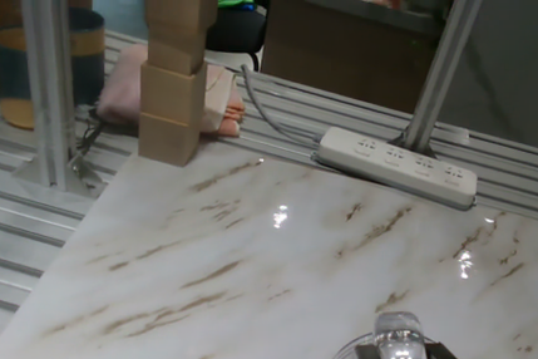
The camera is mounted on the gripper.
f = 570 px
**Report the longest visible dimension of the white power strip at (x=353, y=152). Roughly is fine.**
My estimate is 22 cm.

